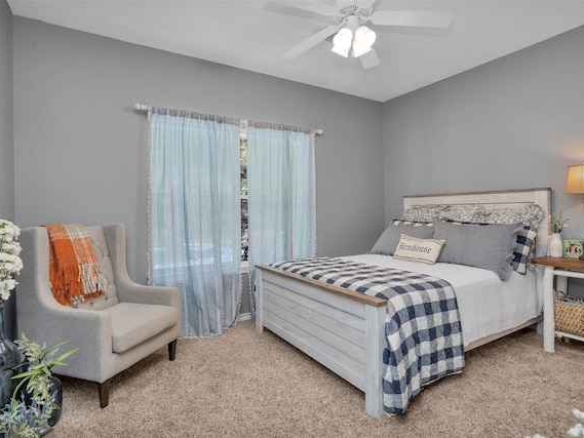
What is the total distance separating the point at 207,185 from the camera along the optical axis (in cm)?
319

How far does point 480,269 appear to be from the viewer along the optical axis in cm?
259

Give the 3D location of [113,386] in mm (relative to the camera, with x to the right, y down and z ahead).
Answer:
(-1148, 1077, 2201)

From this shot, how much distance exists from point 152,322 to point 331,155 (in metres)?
2.73

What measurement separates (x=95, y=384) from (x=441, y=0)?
3.51 metres

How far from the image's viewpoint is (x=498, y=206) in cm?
324

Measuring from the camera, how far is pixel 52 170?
2.66 metres

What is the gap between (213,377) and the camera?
230 cm

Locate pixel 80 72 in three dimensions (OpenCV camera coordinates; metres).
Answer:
(-1.70, -1.18, 2.76)

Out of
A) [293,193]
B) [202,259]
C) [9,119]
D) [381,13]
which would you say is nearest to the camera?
[381,13]

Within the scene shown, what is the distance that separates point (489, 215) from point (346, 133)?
6.24ft

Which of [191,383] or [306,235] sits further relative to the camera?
[306,235]

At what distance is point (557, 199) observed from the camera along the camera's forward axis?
289 centimetres

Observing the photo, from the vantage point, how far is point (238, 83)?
3473 mm

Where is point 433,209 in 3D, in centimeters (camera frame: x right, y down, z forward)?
(156, -10, 366)

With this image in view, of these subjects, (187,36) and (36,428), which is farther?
(187,36)

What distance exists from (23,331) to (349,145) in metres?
3.58

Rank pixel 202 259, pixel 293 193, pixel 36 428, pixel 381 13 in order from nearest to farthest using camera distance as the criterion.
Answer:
pixel 36 428 → pixel 381 13 → pixel 202 259 → pixel 293 193

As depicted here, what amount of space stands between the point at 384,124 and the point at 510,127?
163cm

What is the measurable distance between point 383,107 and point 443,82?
905mm

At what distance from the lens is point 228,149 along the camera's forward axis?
10.9 ft

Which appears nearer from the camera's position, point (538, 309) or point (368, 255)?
point (538, 309)

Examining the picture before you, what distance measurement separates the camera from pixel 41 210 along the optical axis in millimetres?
2626
